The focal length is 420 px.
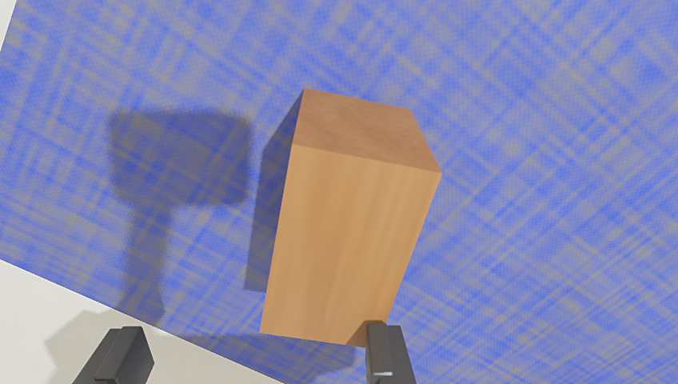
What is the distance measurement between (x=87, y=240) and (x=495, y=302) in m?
0.197

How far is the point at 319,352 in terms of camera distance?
0.746 feet

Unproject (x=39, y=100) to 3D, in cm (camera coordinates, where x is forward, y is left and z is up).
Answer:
(15.7, 11.3, 3.5)

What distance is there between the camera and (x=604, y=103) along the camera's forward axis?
160mm

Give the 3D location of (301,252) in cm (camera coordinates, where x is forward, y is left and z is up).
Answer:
(12.6, 1.1, -1.8)

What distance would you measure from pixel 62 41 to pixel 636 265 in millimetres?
261

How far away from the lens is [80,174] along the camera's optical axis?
0.173m

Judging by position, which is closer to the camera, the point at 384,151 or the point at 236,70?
the point at 384,151

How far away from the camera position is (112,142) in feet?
0.544

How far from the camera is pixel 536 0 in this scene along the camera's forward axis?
0.142 meters

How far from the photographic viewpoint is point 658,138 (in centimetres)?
16.8

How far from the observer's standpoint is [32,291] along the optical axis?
8.08 inches

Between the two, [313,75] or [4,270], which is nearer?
[313,75]

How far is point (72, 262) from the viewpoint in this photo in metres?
0.195

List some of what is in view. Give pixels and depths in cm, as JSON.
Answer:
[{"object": "block", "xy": [347, 218], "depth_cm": 12.0}]

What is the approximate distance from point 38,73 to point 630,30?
213mm

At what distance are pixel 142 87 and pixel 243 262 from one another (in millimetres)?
88

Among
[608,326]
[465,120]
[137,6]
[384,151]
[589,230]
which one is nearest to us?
[384,151]
